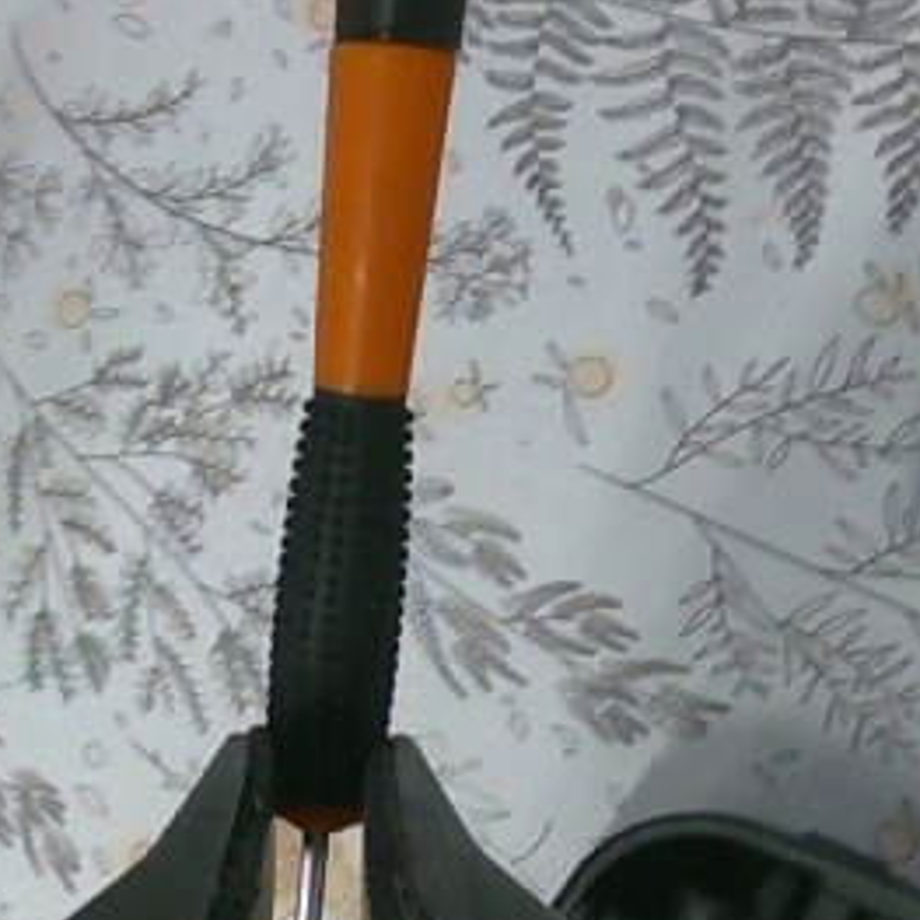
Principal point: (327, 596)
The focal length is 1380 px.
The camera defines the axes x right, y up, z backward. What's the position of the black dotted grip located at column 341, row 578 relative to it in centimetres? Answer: (0.1, 0.2, -13.4)
